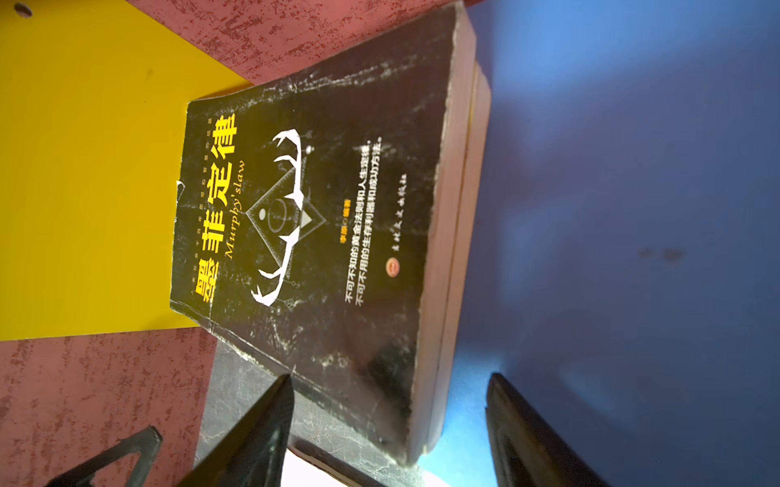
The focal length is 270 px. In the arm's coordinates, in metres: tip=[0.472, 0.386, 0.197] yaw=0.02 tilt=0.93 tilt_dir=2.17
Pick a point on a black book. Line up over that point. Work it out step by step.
Black book: pixel (316, 211)
Going straight down, the gripper lands at: (382, 392)
Error right in the image ≈ -0.029 m
Error up in the image ≈ 0.066 m
Image right, in the arm's axes = (cos(yaw), sin(yaw)) = (cos(0.02), sin(0.02)) = (1.000, 0.020)
Image up, in the arm's axes = (-sin(yaw), cos(yaw)) = (-0.020, 1.000)
Move = error right × image right + error up × image up = -0.029 × (1.000, 0.020) + 0.066 × (-0.020, 1.000) = (-0.030, 0.065) m
Target = tip + move = (0.472, 0.386) + (-0.030, 0.065) = (0.442, 0.451) m
Distance to move = √((-0.030)² + 0.065²) = 0.072 m
Lined up before moving (within 0.02 m)? 0.072 ≥ 0.02, so no
